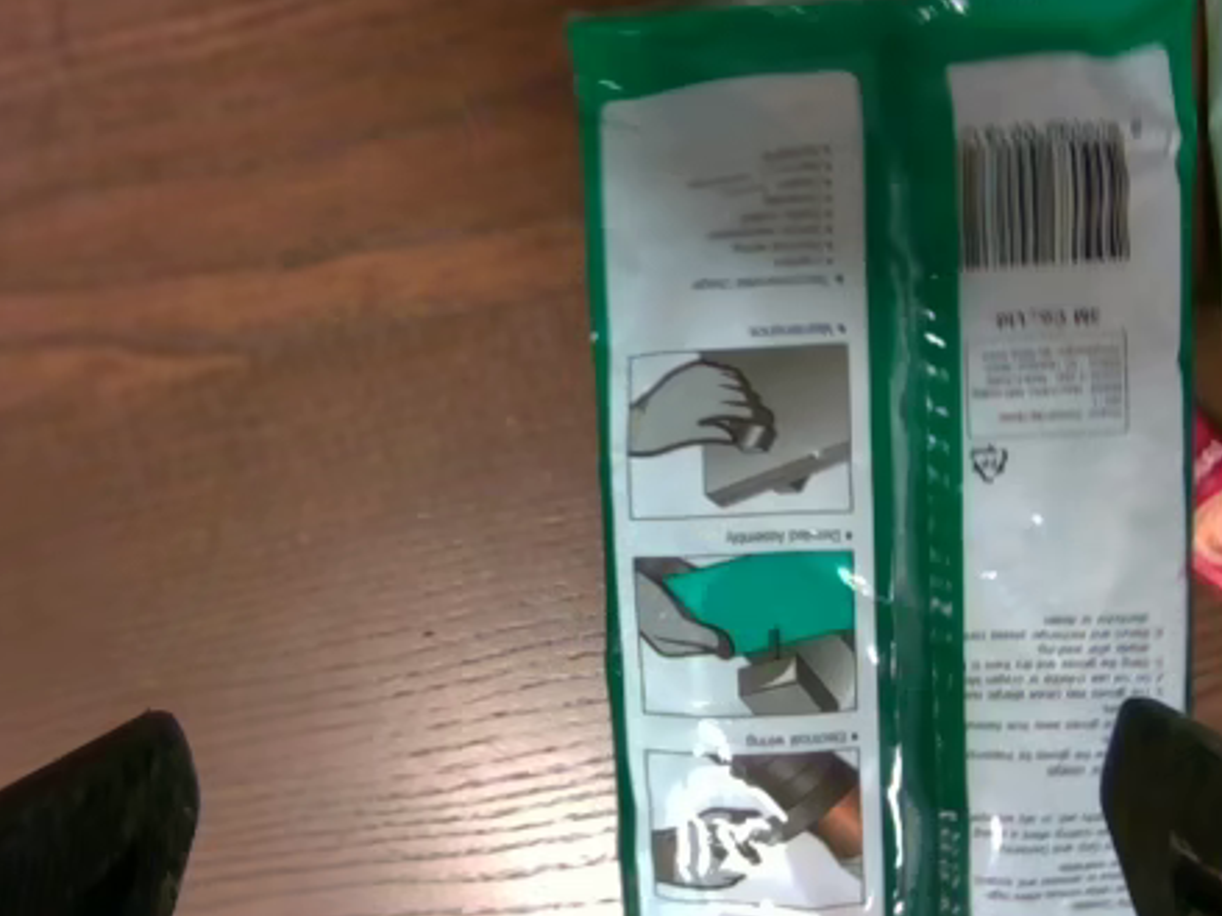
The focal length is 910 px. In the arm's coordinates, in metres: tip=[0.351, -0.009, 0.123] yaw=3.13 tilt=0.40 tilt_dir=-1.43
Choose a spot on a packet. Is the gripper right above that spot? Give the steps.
Packet: pixel (892, 165)
Spot straight below the gripper: (666, 592)
Error right in the picture ≈ 0.050 m
Error up in the picture ≈ 0.098 m
Picture right, in the arm's axes = (cos(yaw), sin(yaw)) = (cos(3.13), sin(3.13)) = (-1.000, 0.012)
Picture up, in the arm's axes = (-sin(yaw), cos(yaw)) = (-0.012, -1.000)
Move = error right · picture right + error up · picture up = 0.050 · (-1.000, 0.012) + 0.098 · (-0.012, -1.000) = (-0.051, -0.097) m
Goal = tip + move = (0.351, -0.009) + (-0.051, -0.097) = (0.300, -0.106) m
Distance to move = √((-0.051)² + (-0.097)²) = 0.110 m
Lined up (within 0.02 m)? 0.110 ≥ 0.02, so no
